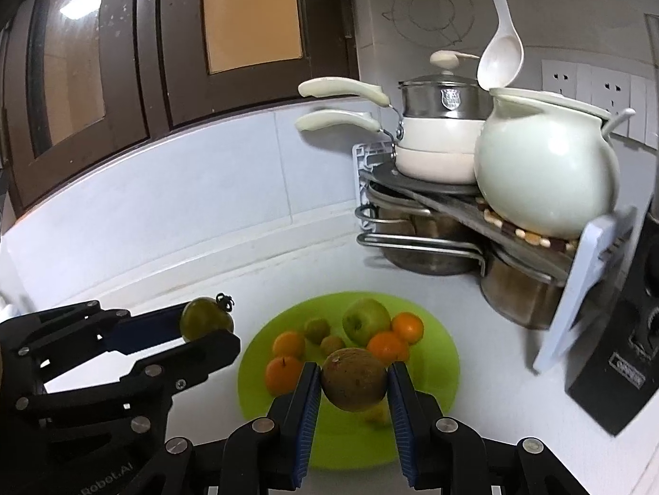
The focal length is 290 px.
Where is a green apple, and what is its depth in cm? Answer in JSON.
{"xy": [366, 321], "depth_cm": 28.8}
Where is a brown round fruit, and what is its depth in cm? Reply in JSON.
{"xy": [354, 379], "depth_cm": 10.6}
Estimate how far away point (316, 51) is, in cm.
39.6
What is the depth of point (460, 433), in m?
0.071
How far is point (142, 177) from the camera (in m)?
0.339
